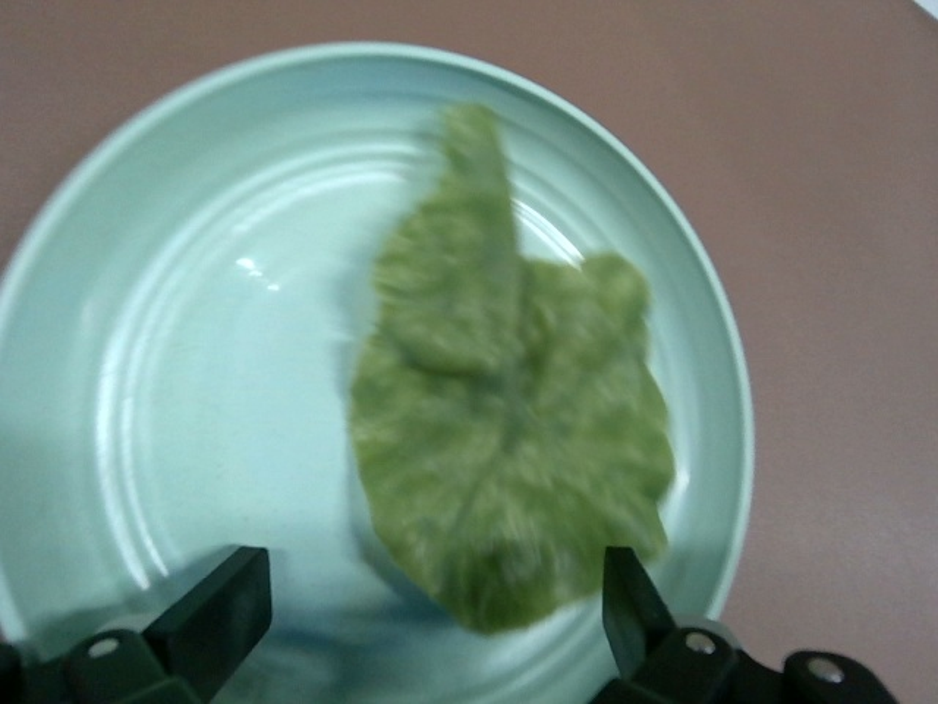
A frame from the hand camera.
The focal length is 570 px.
the 3d offset from hand to the crinkled leaf at (513, 451) in hand frame
In metres, please.
0.022 m right, 0.035 m up, 0.006 m forward

